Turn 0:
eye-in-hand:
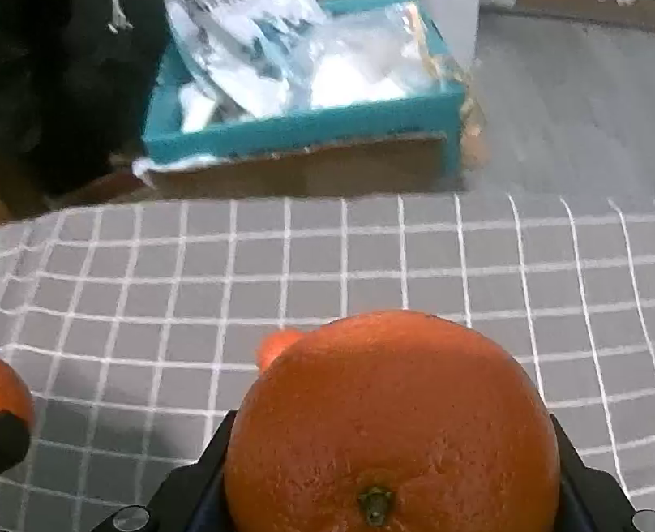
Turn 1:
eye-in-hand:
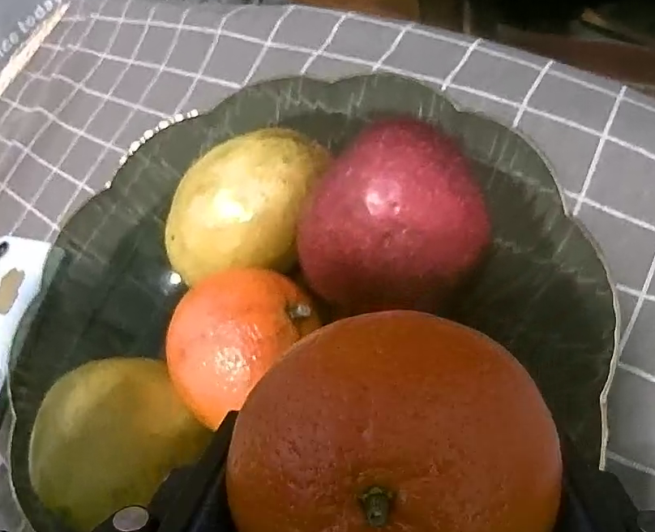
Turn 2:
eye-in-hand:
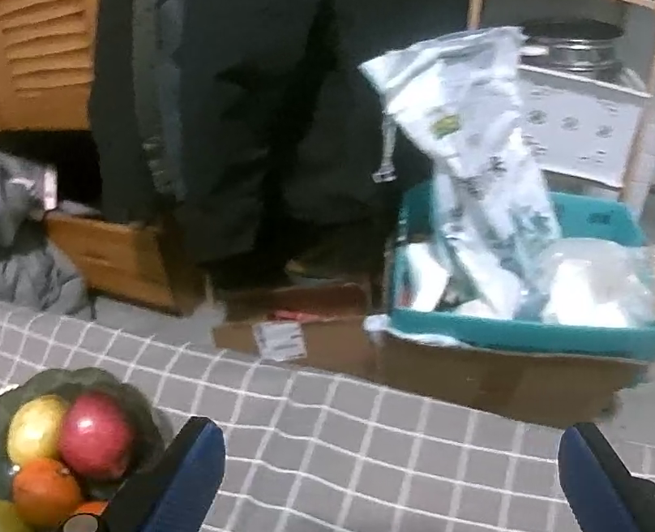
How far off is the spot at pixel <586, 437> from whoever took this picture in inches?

about 3.6 inches

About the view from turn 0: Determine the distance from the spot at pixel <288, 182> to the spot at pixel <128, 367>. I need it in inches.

about 11.9 inches

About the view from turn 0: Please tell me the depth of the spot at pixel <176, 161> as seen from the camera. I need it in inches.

about 20.5 inches

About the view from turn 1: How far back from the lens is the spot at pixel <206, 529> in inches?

about 3.0 inches

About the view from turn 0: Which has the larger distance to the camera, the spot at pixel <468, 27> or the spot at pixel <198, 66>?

the spot at pixel <468, 27>

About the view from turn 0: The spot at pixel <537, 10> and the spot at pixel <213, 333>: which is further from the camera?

the spot at pixel <537, 10>

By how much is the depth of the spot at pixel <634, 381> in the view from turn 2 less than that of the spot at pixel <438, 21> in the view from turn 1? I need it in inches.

5.6 inches

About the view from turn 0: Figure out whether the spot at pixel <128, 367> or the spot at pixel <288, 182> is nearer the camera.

the spot at pixel <128, 367>

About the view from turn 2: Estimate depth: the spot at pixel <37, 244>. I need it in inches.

about 37.6 inches

